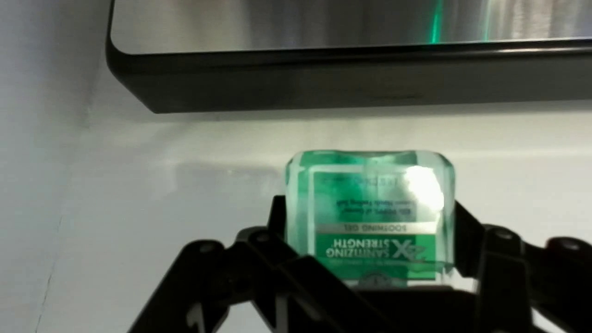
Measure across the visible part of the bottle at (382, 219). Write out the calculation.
True span ~ 6.5 cm
Endpoints: (287, 219), (454, 220)
Span in the image = sqrt((454 - 287)**2 + (220 - 219)**2) = 167 px
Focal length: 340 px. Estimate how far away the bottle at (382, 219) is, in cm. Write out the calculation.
Distance from the camera = focal length * true span / span in the image = 340 * 6.5 / 167 = 13.2 cm
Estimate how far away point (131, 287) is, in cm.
27.2
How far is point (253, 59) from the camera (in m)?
0.187
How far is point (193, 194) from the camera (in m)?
0.288
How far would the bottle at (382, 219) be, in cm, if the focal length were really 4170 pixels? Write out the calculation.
Distance from the camera = focal length * true span / span in the image = 4170 * 6.5 / 167 = 162.3 cm
